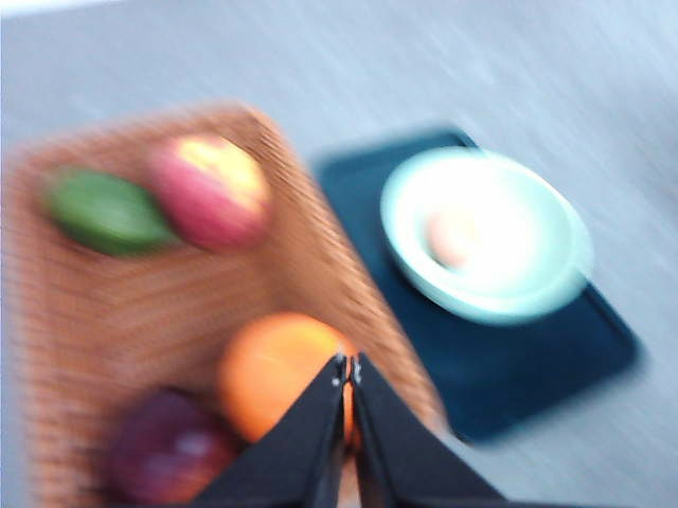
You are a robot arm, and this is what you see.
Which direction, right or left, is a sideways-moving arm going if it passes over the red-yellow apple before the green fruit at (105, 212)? Left
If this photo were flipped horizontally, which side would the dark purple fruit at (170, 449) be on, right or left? Right
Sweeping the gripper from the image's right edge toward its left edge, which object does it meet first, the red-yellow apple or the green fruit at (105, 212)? The red-yellow apple
